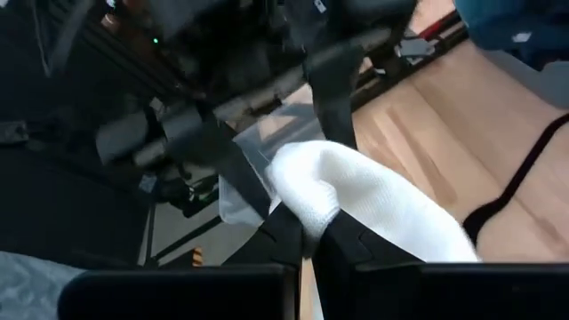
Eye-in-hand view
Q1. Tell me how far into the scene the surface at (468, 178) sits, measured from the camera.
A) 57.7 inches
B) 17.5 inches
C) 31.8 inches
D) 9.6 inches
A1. B

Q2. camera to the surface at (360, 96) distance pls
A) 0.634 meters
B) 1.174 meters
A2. A

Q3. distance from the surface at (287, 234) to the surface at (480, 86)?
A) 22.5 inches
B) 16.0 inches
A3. A

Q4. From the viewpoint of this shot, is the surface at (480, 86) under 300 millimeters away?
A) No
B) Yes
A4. A

